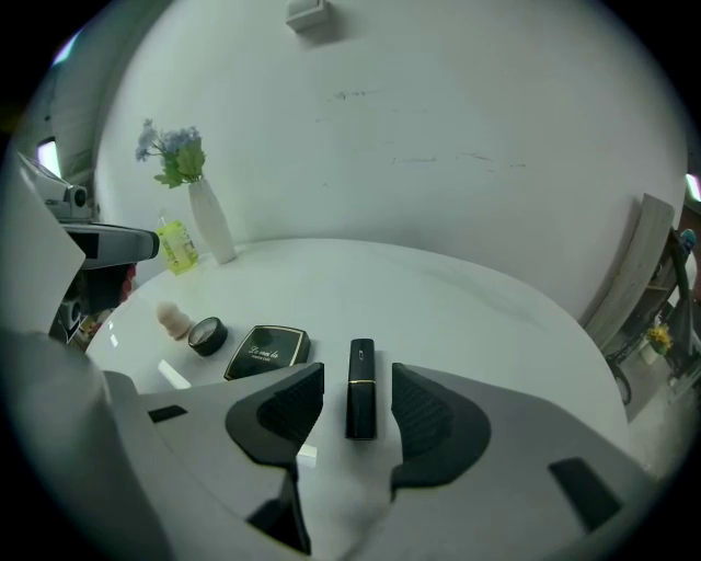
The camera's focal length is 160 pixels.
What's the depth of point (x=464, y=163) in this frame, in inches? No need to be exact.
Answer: 10 inches
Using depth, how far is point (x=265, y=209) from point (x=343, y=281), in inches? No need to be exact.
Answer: 14 inches
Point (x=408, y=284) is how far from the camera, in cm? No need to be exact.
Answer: 23 centimetres
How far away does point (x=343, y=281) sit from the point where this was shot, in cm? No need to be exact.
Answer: 25 centimetres
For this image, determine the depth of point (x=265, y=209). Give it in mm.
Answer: 413 millimetres
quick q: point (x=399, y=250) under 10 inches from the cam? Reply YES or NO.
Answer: NO
